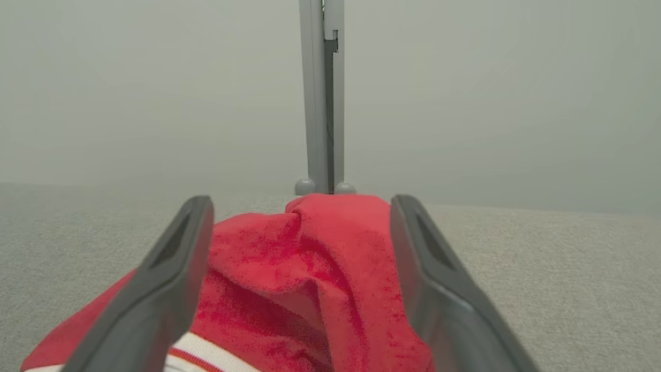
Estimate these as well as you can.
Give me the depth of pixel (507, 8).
61.5 cm
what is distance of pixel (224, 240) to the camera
19.9 cm
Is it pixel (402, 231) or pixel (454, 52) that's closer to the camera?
pixel (402, 231)
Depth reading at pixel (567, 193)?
70.7 cm
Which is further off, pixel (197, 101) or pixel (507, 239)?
pixel (197, 101)
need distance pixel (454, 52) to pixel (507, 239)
36.6 cm
